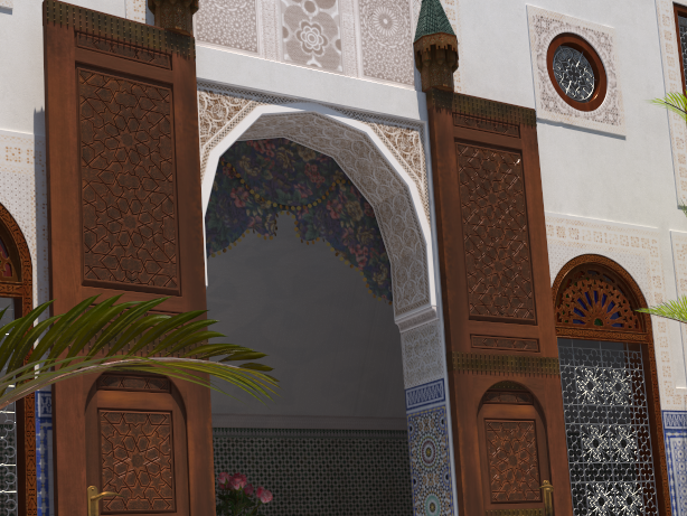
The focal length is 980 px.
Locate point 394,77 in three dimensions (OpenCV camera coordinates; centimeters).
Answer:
(20, -74, 433)

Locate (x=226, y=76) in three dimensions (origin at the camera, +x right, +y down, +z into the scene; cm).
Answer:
(-45, -68, 386)

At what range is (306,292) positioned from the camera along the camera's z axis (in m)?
6.58

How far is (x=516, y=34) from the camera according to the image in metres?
4.81

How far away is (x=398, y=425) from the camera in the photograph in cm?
668

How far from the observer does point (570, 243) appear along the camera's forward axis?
182 inches

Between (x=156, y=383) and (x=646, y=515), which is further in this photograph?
(x=646, y=515)

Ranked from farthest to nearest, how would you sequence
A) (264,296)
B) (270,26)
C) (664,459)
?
(264,296) > (664,459) > (270,26)

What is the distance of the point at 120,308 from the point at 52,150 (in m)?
0.96

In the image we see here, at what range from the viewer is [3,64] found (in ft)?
11.2

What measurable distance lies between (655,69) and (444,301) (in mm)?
1971

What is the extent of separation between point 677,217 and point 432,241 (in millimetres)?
1547

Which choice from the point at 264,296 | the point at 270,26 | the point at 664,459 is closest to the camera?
the point at 270,26

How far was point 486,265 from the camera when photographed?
4.24 metres

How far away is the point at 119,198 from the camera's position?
3395 mm

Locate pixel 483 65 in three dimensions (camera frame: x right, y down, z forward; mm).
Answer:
(614, -836, 4648)

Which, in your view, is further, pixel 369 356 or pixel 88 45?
pixel 369 356

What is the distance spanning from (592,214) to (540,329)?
2.45 feet

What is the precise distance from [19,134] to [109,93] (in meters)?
0.34

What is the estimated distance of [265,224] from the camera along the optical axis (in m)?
4.13

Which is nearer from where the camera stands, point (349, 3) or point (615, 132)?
point (349, 3)

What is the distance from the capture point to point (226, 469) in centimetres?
590

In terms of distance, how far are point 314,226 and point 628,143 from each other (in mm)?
1723
